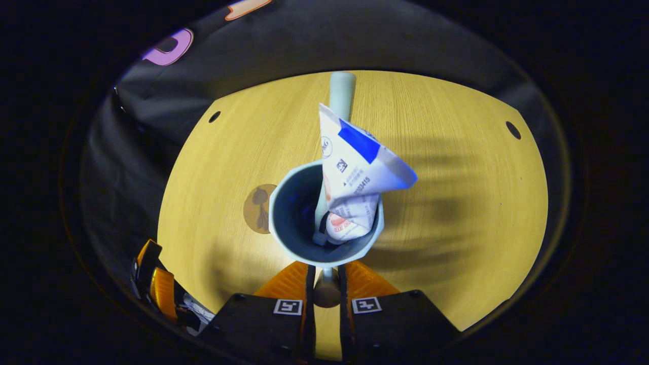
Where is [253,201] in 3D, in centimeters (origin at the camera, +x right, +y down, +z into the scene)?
(-11.9, 2.8, 24.9)

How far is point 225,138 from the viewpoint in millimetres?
337

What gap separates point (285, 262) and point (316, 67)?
49.9 centimetres

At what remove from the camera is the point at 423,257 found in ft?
0.546

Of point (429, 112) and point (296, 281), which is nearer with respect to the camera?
point (296, 281)

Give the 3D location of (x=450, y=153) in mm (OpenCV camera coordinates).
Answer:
(199, -59, 197)

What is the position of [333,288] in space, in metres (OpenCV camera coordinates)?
(0.006, 0.081, 0.093)

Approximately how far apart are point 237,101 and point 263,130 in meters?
0.253

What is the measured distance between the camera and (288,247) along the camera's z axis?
0.321 feet

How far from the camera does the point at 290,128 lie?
11.26 inches

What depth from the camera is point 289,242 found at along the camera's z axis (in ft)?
0.346

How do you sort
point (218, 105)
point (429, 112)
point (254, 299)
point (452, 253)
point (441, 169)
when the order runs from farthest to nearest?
point (218, 105)
point (429, 112)
point (441, 169)
point (452, 253)
point (254, 299)

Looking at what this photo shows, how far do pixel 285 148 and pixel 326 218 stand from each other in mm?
198

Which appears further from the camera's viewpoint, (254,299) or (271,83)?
(271,83)

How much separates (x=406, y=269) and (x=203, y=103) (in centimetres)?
84.9

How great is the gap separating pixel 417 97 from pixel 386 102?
7.5 centimetres

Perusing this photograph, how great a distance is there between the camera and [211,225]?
27.0cm

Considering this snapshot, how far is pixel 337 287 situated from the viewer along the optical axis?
95 mm

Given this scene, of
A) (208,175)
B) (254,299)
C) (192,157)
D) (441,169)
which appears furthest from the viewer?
(192,157)

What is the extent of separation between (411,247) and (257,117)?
41.8cm

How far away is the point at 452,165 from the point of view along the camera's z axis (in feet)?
0.628

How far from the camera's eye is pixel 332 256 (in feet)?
0.355

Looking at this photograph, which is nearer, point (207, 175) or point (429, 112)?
point (429, 112)
